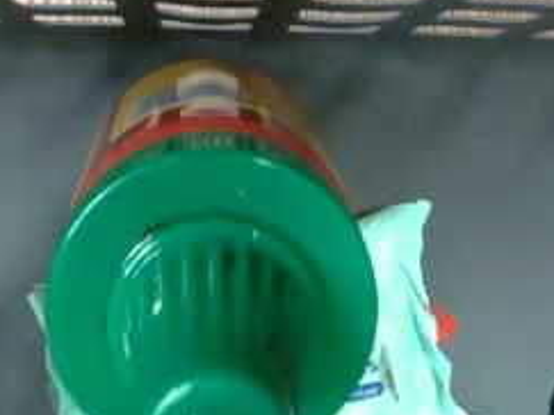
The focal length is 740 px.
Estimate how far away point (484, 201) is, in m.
0.242
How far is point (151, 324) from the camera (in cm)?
7.8
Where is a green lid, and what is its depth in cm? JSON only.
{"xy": [208, 293], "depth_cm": 7.7}
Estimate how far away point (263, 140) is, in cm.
9.2
